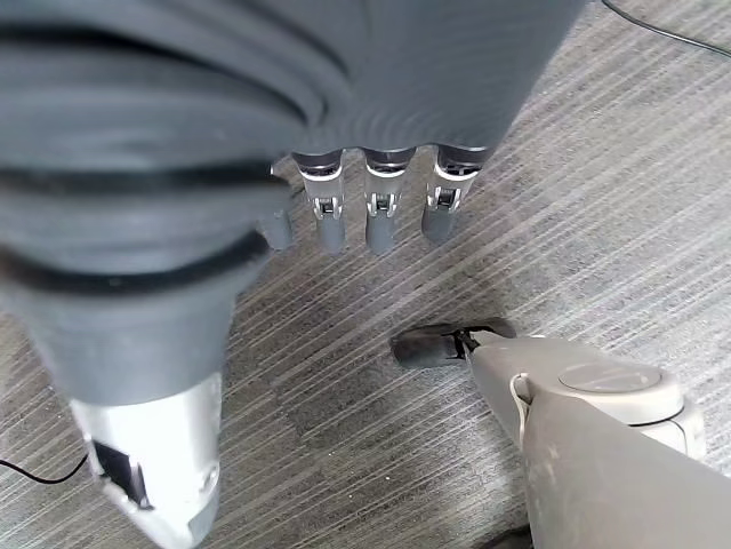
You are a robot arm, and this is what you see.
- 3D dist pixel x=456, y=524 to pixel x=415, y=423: 7 inches
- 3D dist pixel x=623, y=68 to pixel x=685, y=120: 4 inches
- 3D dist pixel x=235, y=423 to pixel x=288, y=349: 6 inches
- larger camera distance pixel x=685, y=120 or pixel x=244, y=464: Pixel x=244, y=464
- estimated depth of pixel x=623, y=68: 19 inches
